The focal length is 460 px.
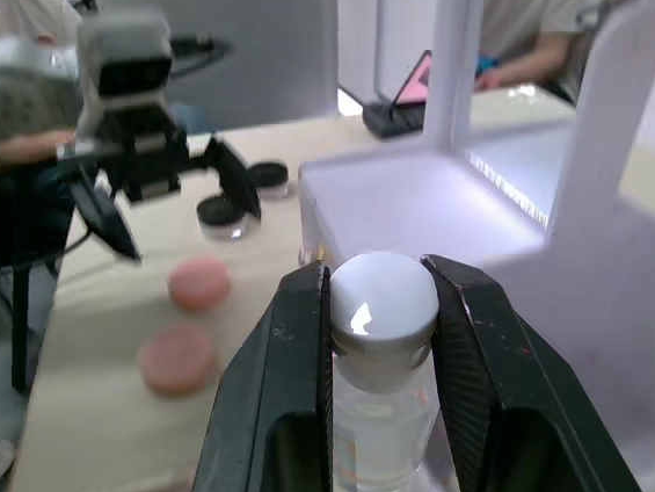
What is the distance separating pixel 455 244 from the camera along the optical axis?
0.28 m

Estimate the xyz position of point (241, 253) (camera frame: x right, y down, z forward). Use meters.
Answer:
(-0.090, 0.008, 0.486)

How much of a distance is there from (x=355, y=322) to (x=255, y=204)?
0.900ft

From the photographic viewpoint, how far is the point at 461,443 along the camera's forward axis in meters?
0.07

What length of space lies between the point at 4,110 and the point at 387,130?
20.09 inches

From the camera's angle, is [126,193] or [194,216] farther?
[194,216]

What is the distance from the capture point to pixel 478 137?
397 millimetres

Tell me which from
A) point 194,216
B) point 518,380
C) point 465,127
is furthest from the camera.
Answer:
point 194,216

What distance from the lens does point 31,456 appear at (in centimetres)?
31.0

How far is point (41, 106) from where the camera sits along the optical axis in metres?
0.34

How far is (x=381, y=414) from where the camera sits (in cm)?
10.2

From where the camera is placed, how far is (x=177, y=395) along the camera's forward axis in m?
0.34

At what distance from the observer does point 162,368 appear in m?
0.35

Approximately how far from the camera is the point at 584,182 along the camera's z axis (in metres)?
0.26

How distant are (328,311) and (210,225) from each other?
0.44 m

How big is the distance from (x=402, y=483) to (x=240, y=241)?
395 mm

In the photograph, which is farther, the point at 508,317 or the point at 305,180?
the point at 305,180

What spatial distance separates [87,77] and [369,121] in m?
0.54

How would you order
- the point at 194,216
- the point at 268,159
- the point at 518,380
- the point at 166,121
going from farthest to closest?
the point at 268,159 → the point at 194,216 → the point at 166,121 → the point at 518,380

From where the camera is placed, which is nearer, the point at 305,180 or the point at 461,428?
the point at 461,428

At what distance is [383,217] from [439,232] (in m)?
0.04

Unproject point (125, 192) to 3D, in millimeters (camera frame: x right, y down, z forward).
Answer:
(-136, -37, 310)

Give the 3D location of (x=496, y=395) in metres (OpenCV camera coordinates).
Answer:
(0.022, 0.020, 0.060)
